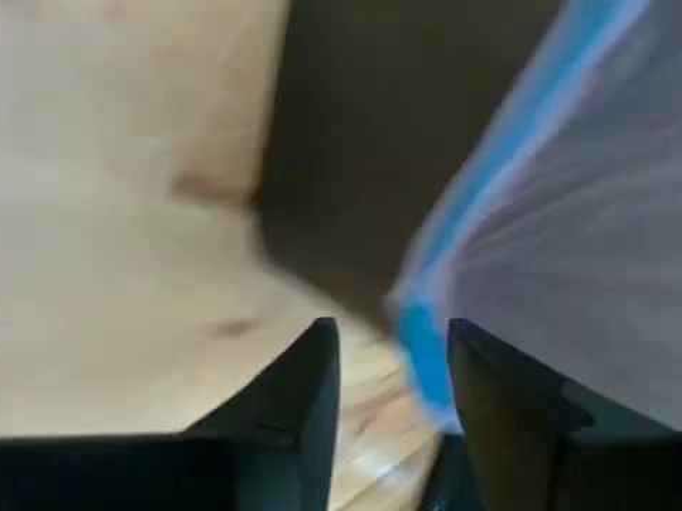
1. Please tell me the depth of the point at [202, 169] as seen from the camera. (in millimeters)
I'd estimate 176 millimeters.
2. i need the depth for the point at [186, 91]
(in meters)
The camera is 0.160 meters from the point at [186, 91].
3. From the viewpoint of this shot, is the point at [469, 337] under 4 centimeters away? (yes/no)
No.
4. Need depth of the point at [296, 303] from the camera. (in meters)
About 0.259 meters.
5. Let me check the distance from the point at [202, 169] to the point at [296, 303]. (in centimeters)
Around 10.5 centimeters, point to point.
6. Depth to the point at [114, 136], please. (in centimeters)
It's roughly 14.4 centimeters from the lens.
